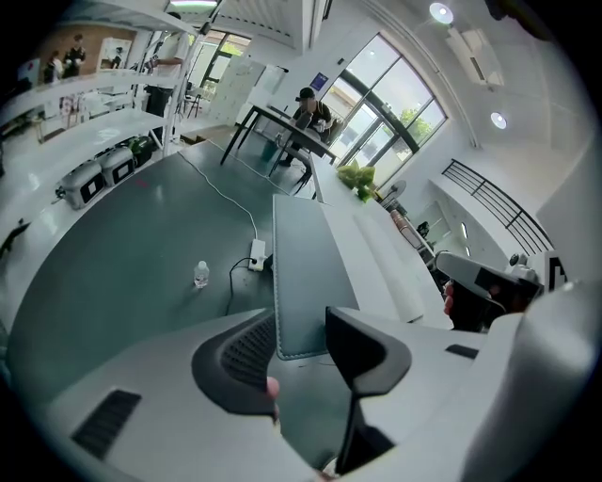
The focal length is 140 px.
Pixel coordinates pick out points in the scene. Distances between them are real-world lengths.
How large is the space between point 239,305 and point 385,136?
561.7cm

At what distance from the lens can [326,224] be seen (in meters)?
0.20

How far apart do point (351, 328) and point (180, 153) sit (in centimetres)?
199.6

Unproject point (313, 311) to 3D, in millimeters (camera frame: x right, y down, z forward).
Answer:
(12, 64, 113)

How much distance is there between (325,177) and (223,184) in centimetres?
123.6

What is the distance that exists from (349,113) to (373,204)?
444.0 centimetres

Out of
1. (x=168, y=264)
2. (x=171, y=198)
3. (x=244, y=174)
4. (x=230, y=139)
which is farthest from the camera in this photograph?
(x=230, y=139)

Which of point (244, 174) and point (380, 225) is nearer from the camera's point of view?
point (380, 225)

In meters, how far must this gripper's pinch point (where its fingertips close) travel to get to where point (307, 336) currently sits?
0.03

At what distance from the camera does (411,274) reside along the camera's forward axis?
0.33 meters

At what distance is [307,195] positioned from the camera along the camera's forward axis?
2.10 meters

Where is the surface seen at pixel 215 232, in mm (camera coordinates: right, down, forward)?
(-588, -27, 921)

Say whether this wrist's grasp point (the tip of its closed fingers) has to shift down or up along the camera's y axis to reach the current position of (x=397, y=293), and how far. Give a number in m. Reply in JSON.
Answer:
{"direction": "down", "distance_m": 0.036}

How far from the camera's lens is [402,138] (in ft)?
11.74

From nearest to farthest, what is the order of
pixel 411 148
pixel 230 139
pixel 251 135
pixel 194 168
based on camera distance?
pixel 194 168 < pixel 230 139 < pixel 251 135 < pixel 411 148

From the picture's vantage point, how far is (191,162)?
1.20m

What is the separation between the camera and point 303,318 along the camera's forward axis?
105 millimetres

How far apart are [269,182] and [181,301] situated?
1.60 m

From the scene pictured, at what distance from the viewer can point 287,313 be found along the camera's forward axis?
104mm

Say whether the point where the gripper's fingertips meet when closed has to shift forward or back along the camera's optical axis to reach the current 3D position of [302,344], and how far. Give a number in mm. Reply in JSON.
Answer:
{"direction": "back", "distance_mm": 20}

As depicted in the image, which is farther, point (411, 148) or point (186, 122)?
point (411, 148)

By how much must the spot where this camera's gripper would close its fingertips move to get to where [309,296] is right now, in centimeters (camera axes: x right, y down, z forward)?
(0.1, 0.0, 1.0)

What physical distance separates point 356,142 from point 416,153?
2.25 meters

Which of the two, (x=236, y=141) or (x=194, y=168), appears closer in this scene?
(x=194, y=168)

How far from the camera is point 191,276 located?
2.195ft

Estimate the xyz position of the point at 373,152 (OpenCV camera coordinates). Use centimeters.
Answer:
(249.9, -278.8, 407.4)

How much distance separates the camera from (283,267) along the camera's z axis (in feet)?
0.44
